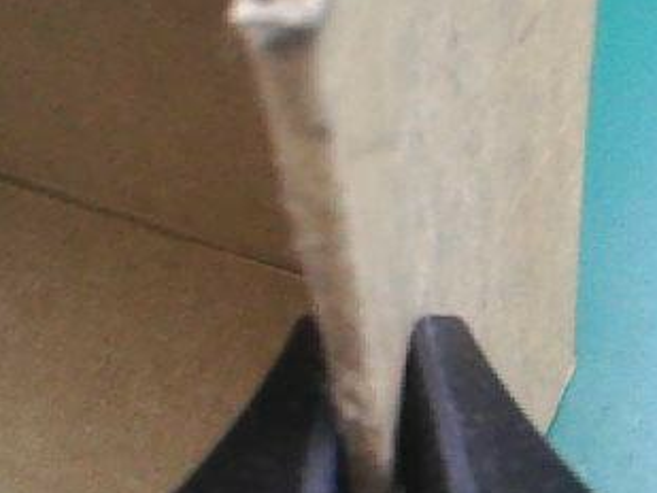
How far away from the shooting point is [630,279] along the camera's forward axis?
0.25m

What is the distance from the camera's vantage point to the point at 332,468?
0.09 m

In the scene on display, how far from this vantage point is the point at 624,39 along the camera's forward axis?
275 millimetres

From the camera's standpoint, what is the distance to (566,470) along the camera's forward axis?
88 mm

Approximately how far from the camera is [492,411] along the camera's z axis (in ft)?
0.32

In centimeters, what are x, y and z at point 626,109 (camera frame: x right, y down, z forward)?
(7.7, -3.5, 26.6)

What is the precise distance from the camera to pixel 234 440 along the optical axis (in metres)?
0.09

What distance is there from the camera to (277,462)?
89 mm

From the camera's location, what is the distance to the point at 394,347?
106 millimetres

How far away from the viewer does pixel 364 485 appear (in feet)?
0.34

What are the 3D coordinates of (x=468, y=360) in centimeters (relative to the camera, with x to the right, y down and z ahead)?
(1.4, 1.1, 10.7)
